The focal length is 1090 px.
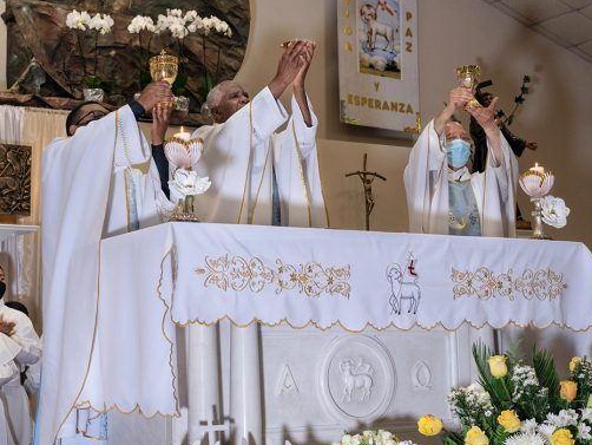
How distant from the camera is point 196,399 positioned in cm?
496

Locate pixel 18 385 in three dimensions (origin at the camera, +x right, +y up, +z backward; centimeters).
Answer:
(-243, -142, -947)

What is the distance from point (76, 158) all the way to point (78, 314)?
951 mm

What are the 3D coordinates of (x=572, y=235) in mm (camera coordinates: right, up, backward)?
(3937, -183, -15722)

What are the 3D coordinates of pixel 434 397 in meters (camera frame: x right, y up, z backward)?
(0.72, -0.90, -5.70)

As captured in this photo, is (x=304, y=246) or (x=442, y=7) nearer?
(x=304, y=246)

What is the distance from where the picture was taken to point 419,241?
5521 mm

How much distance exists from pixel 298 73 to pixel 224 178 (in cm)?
72

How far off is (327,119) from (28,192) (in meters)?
4.56

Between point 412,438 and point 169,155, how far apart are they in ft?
6.12

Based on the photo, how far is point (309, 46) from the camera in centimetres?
566

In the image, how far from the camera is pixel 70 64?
1238cm

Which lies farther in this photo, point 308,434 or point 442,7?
point 442,7

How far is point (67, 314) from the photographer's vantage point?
5.45 meters

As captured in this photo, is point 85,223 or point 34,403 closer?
point 85,223

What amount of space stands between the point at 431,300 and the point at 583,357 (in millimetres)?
1066

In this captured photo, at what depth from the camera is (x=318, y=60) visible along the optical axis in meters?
14.2

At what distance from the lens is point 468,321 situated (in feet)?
18.2

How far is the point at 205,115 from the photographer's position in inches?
497

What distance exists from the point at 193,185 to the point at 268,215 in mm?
1027

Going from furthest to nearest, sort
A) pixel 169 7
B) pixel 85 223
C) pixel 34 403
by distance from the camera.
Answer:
1. pixel 169 7
2. pixel 34 403
3. pixel 85 223

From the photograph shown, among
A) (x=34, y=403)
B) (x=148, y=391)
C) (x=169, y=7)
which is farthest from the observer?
(x=169, y=7)

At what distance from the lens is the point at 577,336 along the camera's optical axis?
6.30 metres
